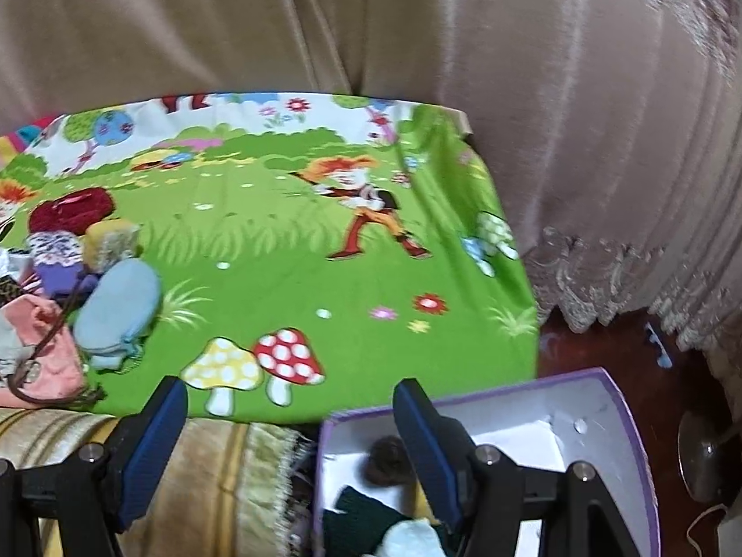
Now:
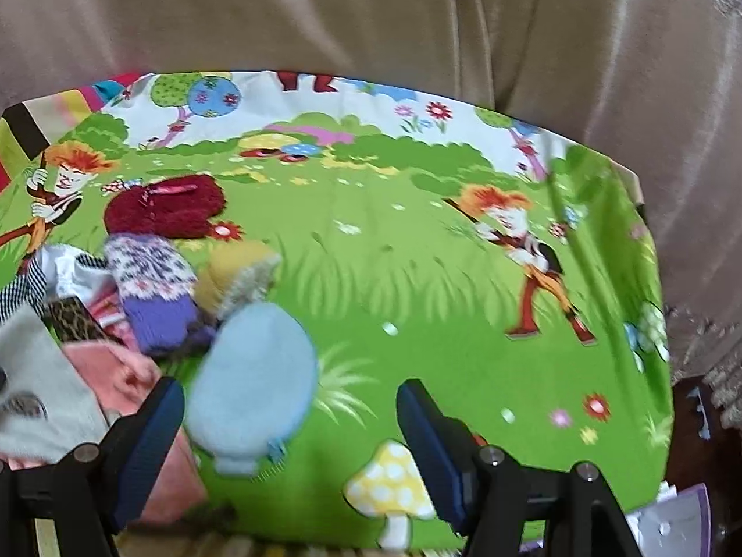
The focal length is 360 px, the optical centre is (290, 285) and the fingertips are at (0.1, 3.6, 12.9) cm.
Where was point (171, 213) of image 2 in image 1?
[74, 217]
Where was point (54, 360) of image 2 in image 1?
out of view
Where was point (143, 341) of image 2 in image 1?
[49, 291]
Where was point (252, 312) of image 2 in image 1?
[120, 265]
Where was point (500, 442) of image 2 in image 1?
[312, 332]
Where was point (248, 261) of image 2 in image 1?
[113, 229]
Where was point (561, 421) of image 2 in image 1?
[383, 316]
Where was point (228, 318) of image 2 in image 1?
[106, 271]
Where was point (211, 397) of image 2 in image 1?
[87, 317]
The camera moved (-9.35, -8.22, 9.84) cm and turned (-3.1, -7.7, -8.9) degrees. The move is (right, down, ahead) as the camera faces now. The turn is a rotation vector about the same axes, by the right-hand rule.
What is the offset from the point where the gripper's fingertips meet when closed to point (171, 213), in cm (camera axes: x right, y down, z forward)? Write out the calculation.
Match in image 1: (74, 217)
Lens distortion: too large to triangulate
Estimated depth ≈ 34.0 cm
Right of the camera ≈ -11.8 cm
Down from the camera ≈ -7.1 cm
From the fingertips = (right, down, depth) − fingertips = (-11.8, -7.1, 34.0) − (0.1, 3.6, 12.9) = (-11.9, -10.7, 21.1) cm
Is that point where the fingertips would close? no
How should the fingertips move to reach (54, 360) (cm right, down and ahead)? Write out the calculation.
Match in image 1: out of view, so can't triangulate
Estimated depth ≈ 19.7 cm
Right of the camera ≈ -15.7 cm
Down from the camera ≈ 5.0 cm
From the fingertips = (right, down, depth) − fingertips = (-15.7, 5.0, 19.7) − (0.1, 3.6, 12.9) = (-15.8, 1.4, 6.8) cm
Is that point where the fingertips would close? no
